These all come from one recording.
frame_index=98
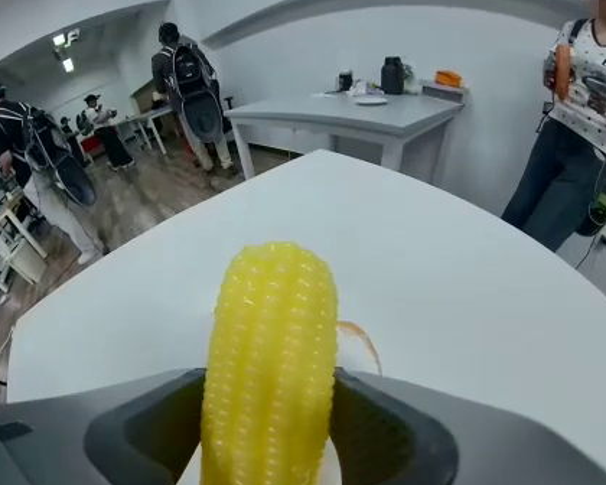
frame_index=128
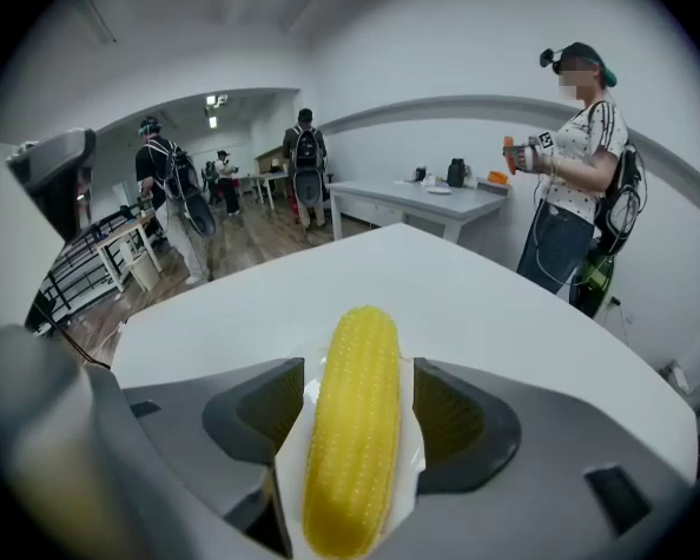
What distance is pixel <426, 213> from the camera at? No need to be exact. 0.74 m.
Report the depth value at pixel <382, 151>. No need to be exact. 1.79 m.
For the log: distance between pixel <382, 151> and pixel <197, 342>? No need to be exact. 2.33 m.
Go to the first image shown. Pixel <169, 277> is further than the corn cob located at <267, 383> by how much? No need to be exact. 0.15 m.
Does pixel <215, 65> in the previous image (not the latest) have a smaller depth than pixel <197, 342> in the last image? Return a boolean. False
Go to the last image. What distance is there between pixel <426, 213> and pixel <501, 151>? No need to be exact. 1.09 m.
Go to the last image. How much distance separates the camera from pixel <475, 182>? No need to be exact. 1.21 m.
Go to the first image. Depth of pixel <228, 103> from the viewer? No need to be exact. 2.22 m.
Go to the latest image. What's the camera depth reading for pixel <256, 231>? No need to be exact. 2.57 m.
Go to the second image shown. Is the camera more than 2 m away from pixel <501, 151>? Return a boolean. False
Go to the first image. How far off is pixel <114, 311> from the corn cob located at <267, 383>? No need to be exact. 0.23 m.
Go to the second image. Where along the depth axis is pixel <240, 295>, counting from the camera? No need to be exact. 0.25 m.
